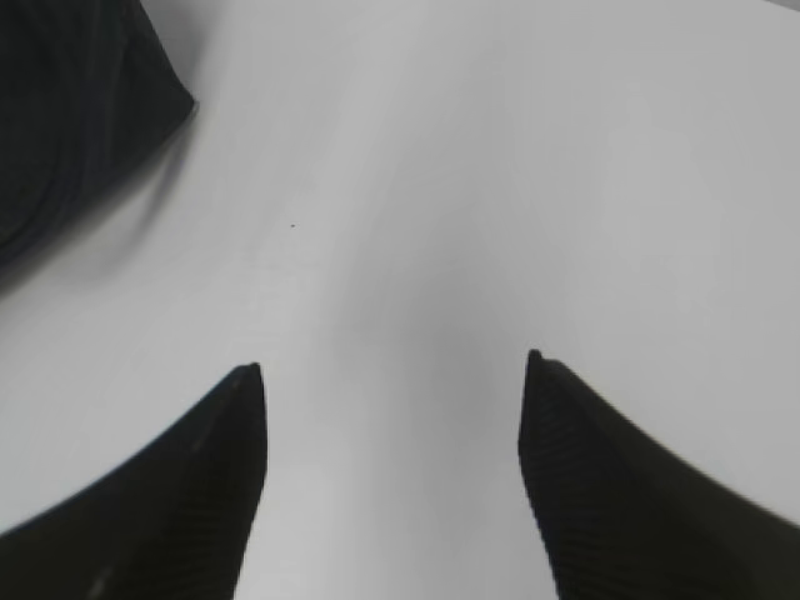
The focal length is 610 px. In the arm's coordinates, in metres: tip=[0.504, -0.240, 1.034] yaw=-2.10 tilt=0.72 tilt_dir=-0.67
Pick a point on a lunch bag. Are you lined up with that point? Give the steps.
Lunch bag: pixel (75, 113)
Spot straight below the gripper: (335, 441)
Offset right in the picture ≈ -0.137 m
Offset up in the picture ≈ 0.159 m
Picture right, in the arm's axes = (cos(yaw), sin(yaw)) = (cos(-2.10), sin(-2.10)) = (-0.505, -0.863)
Picture up, in the arm's axes = (-sin(yaw), cos(yaw)) = (0.863, -0.505)
Move = offset right · picture right + offset up · picture up = -0.137 · (-0.505, -0.863) + 0.159 · (0.863, -0.505) = (0.206, 0.038) m
Goal = tip + move = (0.504, -0.240) + (0.206, 0.038) = (0.710, -0.202) m
Distance to move = √(0.206² + 0.038²) = 0.209 m
Lined up (within 0.02 m)? 0.209 ≥ 0.02, so no
